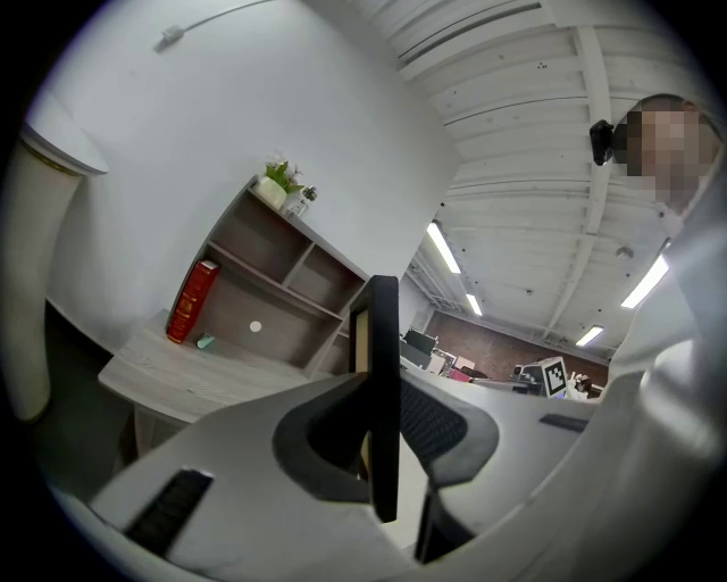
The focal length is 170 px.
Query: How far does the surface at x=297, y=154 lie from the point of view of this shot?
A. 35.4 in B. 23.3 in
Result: B. 23.3 in
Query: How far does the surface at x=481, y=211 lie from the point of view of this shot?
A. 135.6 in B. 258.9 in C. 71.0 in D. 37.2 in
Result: C. 71.0 in
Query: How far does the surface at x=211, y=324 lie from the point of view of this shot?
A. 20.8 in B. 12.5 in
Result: A. 20.8 in
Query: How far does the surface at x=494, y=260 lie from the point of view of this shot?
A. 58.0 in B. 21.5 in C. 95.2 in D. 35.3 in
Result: C. 95.2 in
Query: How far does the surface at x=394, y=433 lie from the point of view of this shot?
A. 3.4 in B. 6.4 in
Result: A. 3.4 in
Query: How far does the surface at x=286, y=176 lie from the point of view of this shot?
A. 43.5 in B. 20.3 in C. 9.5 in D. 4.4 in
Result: B. 20.3 in
